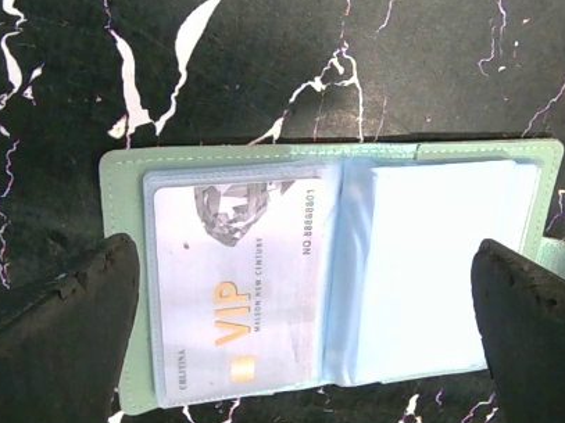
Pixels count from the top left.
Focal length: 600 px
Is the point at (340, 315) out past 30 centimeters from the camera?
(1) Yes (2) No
(2)
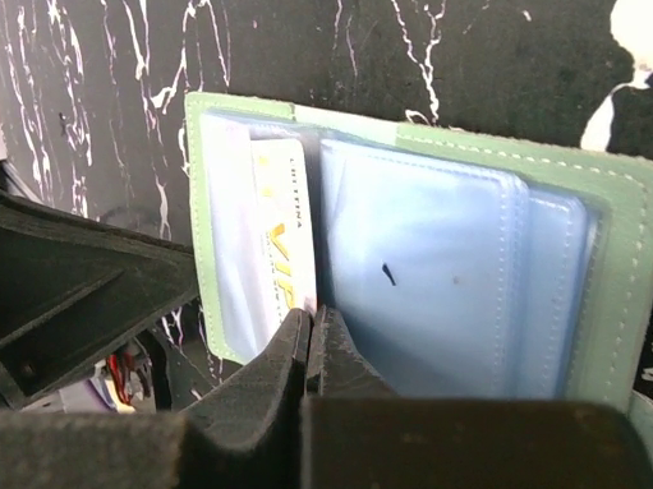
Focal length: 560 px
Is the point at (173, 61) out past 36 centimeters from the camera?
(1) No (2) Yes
(1)
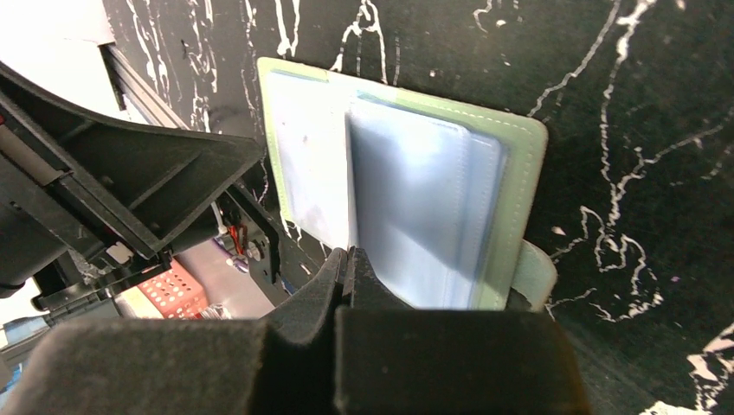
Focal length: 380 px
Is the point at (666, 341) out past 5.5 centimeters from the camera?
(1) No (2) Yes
(2)
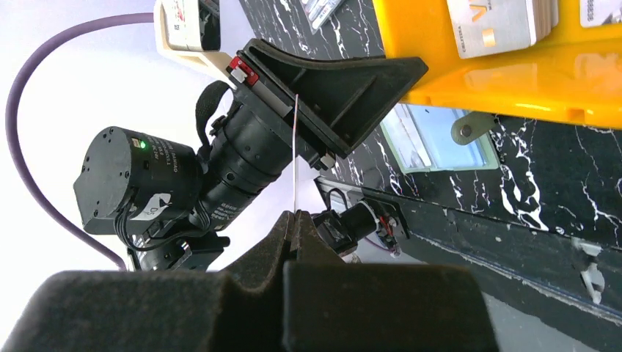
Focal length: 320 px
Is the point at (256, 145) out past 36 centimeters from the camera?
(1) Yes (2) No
(2)
